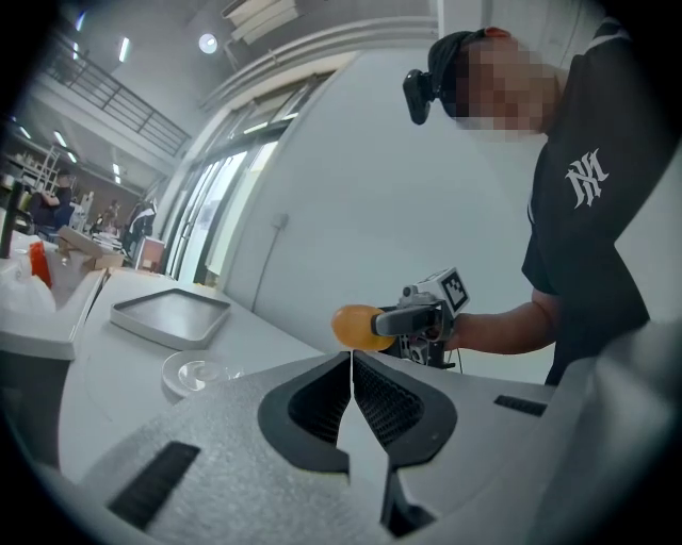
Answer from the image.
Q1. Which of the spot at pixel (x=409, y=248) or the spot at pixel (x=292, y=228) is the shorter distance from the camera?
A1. The spot at pixel (x=409, y=248).

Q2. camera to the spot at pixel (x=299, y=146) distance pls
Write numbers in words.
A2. Ninety-seven centimetres.

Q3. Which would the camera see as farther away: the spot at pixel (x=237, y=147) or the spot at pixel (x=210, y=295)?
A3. The spot at pixel (x=237, y=147).

